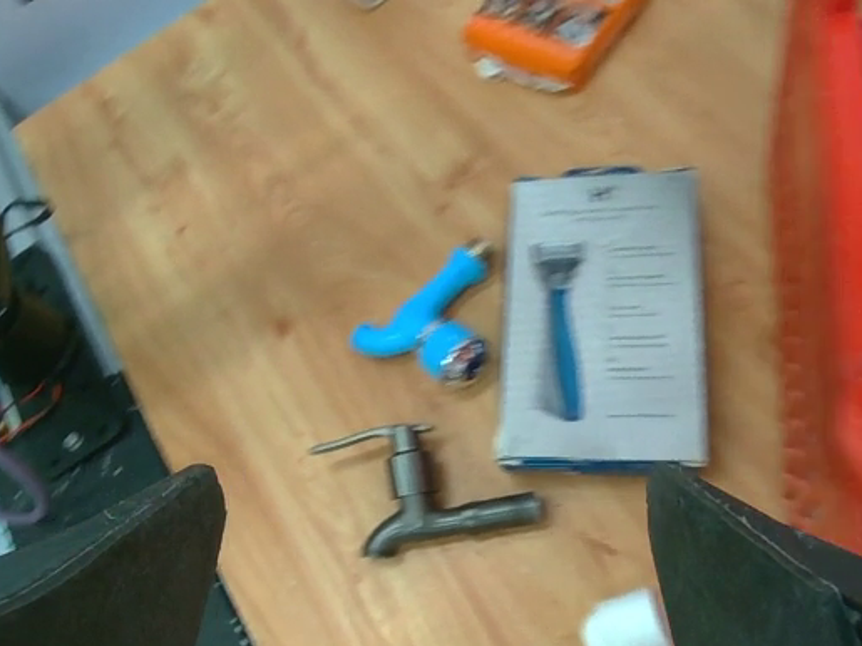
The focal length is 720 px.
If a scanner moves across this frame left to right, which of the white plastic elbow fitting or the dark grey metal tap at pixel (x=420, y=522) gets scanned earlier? the dark grey metal tap
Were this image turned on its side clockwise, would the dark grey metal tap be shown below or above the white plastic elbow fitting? above
